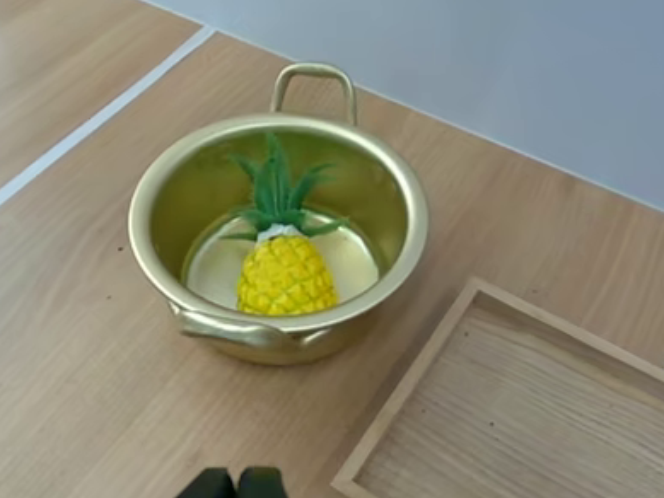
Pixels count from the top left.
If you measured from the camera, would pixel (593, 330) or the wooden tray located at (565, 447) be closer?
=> The wooden tray located at (565, 447)
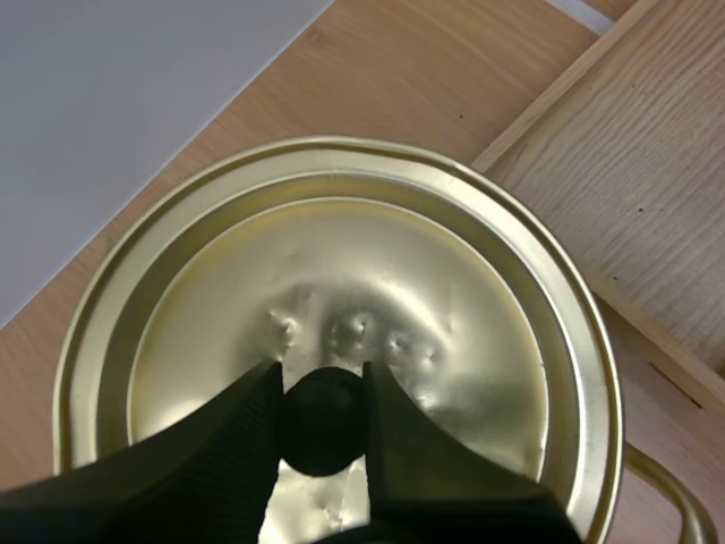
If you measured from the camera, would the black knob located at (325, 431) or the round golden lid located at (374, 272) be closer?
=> The black knob
